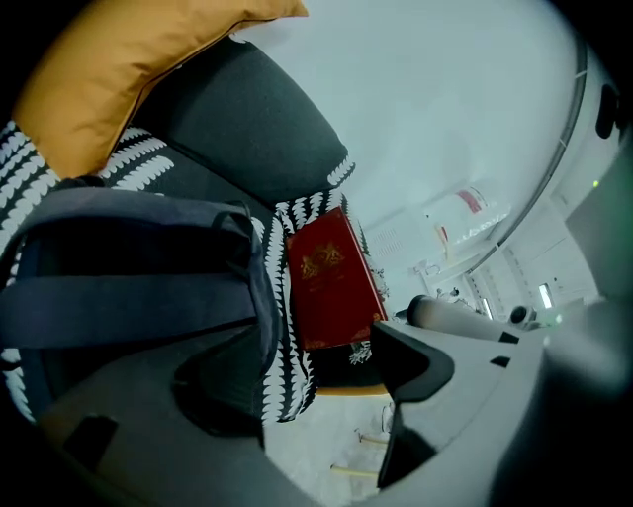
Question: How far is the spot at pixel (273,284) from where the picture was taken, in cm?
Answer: ~30 centimetres

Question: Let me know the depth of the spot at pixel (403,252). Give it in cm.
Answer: ~68 centimetres

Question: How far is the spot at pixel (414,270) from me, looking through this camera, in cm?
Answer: ~70 centimetres

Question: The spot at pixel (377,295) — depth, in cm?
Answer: ~23 centimetres

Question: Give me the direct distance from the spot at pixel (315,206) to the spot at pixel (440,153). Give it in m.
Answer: ~0.64 metres

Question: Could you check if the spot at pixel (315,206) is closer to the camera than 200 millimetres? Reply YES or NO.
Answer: NO

